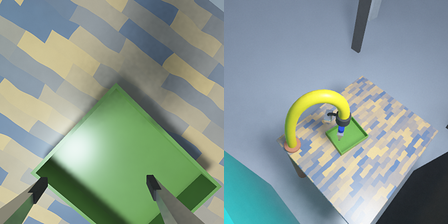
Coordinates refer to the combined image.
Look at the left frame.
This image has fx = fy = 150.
[request] Tell me how far into the scene the tray at (x=122, y=165) sits, measured from the camera. Roughly is fine.
[reply] 22 cm
[request] Tell me how far into the scene the point at (x=113, y=170) sits, measured from the camera. Roughly is fine.
[reply] 22 cm
[request] Tell me how far into the scene the point at (x=95, y=143) sits, measured from the camera. Roughly is fine.
[reply] 22 cm
[request] Tell me how far into the scene the point at (x=172, y=70) sits, measured from the camera. Roughly is fine.
[reply] 21 cm
[request] Tell me how far into the scene the point at (x=136, y=29) sits, measured from the camera. Roughly is fine.
[reply] 20 cm
[request] Tell me how far into the scene the point at (x=134, y=143) sits, measured from the camera. Roughly is fine.
[reply] 22 cm
